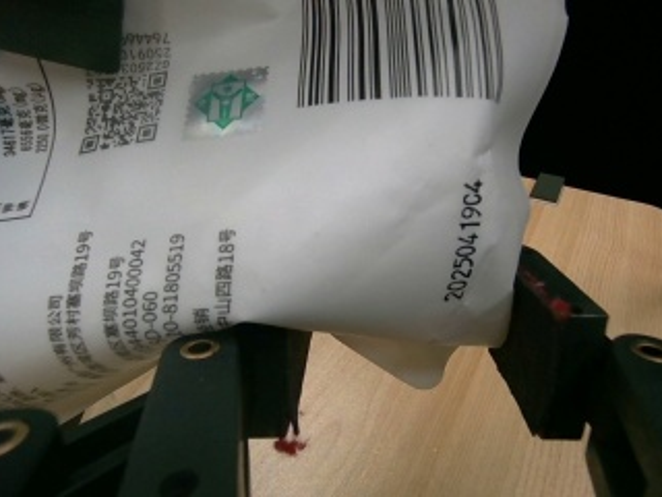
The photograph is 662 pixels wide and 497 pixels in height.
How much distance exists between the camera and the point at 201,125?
68 mm

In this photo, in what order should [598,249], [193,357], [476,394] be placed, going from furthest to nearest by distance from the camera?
[598,249] > [476,394] > [193,357]

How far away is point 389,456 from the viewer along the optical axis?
6.99 inches

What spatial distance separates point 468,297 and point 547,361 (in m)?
0.016

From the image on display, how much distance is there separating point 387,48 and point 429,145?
0.017 meters

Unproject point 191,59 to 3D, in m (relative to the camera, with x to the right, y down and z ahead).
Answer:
(-0.021, -0.029, 0.070)

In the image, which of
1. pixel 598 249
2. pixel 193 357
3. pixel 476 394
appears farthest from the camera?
pixel 598 249

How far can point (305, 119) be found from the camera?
6.5 cm

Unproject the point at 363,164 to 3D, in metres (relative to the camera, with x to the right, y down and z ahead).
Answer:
(0.004, -0.011, 0.061)

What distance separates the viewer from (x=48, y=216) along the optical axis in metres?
0.069

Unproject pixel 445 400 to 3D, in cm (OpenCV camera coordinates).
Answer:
(5.2, 6.8, 19.8)

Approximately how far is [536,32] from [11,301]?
0.087m

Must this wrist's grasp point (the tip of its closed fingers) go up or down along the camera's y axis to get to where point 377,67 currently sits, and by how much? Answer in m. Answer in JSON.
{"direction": "up", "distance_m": 0.034}

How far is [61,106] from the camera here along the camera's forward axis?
0.232ft

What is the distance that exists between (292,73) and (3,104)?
43 mm

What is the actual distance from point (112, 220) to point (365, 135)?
39 millimetres

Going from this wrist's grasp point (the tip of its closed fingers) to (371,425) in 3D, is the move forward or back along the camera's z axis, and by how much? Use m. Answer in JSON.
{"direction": "forward", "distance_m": 0.076}

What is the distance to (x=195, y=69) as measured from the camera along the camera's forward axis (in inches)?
2.76

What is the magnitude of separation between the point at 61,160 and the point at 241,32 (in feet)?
0.112

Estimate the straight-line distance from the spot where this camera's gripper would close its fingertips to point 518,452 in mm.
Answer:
116

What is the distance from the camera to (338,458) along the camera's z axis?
17.8 cm

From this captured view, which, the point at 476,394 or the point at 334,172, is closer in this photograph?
the point at 334,172

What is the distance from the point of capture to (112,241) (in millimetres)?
66

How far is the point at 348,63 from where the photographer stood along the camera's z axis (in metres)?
0.066

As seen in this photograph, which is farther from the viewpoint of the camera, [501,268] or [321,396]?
[321,396]

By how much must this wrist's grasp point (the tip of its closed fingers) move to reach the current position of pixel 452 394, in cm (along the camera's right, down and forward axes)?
(3.9, 5.8, 8.7)

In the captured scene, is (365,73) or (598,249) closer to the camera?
(365,73)
